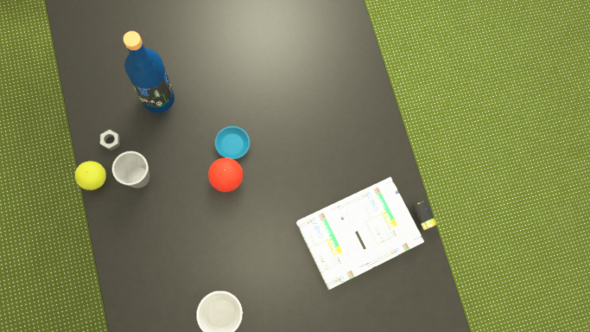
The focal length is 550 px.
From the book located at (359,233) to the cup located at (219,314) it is 0.36 metres.
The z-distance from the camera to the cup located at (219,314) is 1.20 metres.
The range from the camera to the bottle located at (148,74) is 1.11 metres.
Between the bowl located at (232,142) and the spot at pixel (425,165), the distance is 1.09 metres.
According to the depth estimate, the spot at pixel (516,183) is 2.16 metres from the camera.
